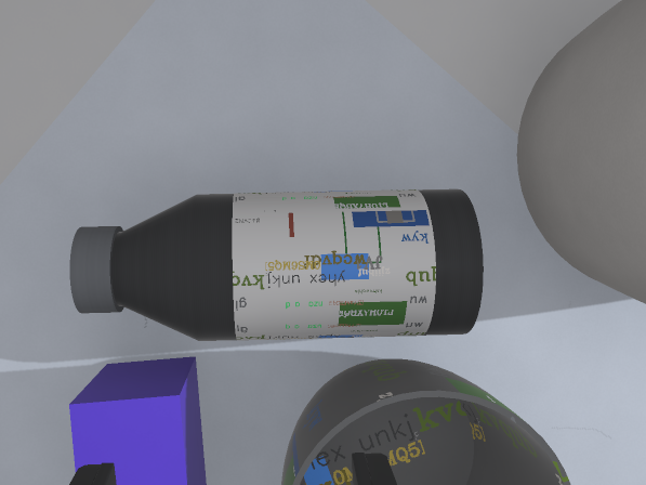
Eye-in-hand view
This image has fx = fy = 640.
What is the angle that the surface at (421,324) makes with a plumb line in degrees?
42
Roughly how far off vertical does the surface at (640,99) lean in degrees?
3
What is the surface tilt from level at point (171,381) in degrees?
90
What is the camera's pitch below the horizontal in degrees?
83
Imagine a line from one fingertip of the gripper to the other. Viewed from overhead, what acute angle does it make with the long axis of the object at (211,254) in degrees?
1
